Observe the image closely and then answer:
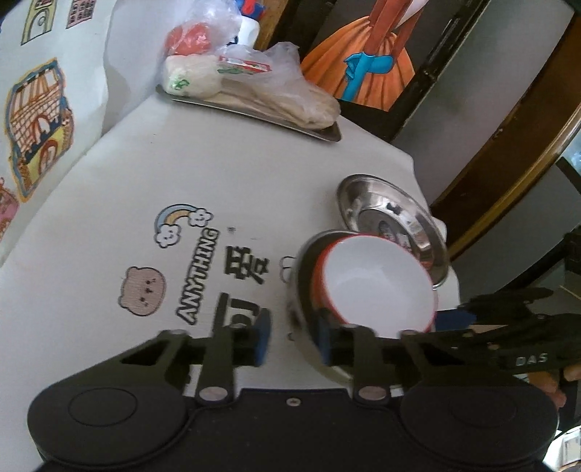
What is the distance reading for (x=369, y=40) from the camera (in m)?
0.703

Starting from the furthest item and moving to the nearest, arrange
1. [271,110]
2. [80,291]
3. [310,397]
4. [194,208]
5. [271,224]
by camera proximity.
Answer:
[271,110] → [271,224] → [194,208] → [80,291] → [310,397]

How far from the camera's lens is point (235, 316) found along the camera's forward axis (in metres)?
0.191

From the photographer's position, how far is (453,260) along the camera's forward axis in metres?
0.937

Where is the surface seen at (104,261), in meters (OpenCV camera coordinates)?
(-0.141, 0.008, 0.168)

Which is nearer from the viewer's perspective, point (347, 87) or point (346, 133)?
point (346, 133)

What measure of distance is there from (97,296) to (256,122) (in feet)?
1.051

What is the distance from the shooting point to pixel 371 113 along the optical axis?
1.082m

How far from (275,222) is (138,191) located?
0.450 ft

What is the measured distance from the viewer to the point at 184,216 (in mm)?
224

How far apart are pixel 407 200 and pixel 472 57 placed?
1.450m

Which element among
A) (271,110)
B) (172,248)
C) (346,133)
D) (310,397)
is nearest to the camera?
(310,397)

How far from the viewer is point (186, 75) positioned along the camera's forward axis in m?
0.289

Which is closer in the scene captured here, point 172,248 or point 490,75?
point 172,248

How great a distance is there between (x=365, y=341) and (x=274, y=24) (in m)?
0.581

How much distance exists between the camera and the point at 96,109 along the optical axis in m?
0.197

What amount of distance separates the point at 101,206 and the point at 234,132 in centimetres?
20.3

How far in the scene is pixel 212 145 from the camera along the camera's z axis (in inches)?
11.75

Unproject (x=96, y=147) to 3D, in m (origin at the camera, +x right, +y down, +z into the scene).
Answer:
(-0.212, -0.111, 0.222)

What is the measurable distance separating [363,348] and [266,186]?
0.771 ft

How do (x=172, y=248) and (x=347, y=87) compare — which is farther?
(x=347, y=87)

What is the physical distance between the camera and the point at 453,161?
3.587ft

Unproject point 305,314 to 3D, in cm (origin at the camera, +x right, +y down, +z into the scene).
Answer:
(0.7, 3.7, 15.2)
